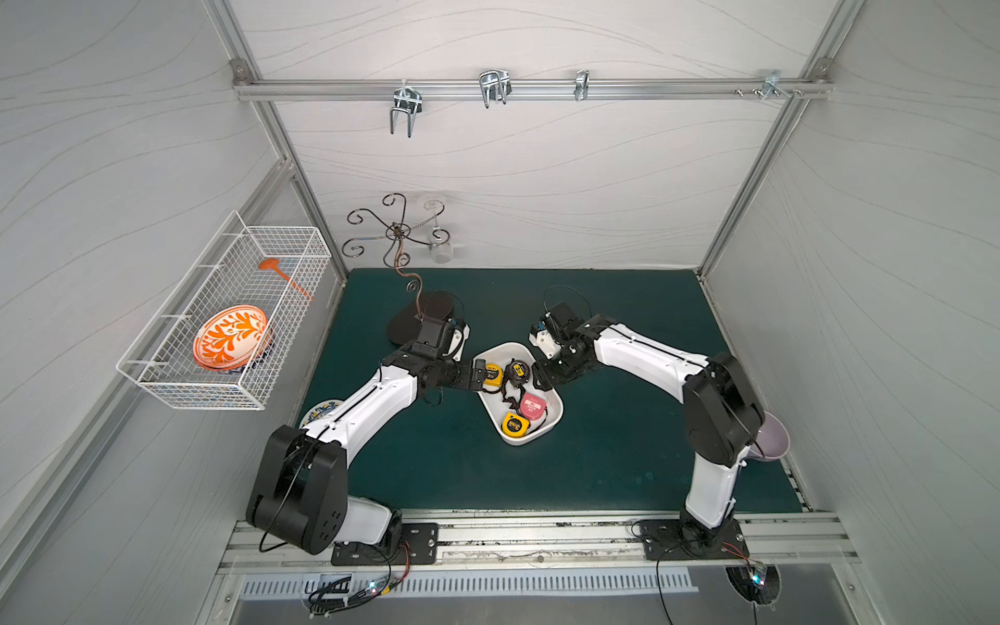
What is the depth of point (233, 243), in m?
0.728
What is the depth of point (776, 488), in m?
0.835
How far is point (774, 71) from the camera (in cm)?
77.5
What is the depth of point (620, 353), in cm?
61.2
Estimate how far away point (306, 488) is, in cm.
42.1
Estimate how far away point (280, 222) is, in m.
0.940
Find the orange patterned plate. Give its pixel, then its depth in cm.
(228, 340), 64.5 cm
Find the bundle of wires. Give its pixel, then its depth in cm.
(388, 579), 66.8 cm
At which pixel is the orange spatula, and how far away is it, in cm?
(272, 264), 79.5 cm
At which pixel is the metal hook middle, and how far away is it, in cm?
(496, 85), 78.2 cm
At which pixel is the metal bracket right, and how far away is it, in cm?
(773, 84), 78.0 cm
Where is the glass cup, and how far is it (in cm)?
(440, 250), 102.7 cm
